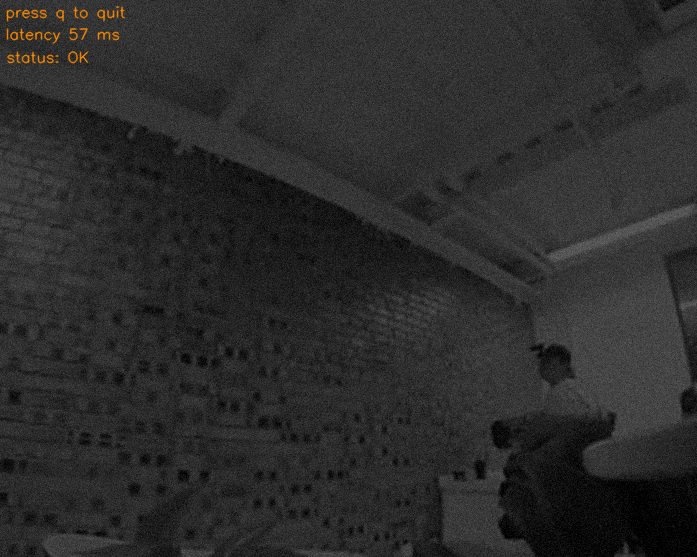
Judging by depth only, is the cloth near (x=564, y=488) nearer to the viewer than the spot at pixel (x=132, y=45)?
Yep
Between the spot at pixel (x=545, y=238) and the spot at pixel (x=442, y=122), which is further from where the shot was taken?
spot at pixel (x=545, y=238)
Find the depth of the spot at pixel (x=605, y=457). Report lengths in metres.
0.23
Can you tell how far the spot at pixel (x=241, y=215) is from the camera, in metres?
2.28
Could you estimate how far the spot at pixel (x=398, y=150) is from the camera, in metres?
3.14
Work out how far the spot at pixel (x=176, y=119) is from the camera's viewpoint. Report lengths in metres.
2.24
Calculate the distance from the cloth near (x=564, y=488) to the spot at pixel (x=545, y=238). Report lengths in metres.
4.48
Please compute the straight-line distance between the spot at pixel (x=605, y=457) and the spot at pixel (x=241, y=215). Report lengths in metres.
2.26
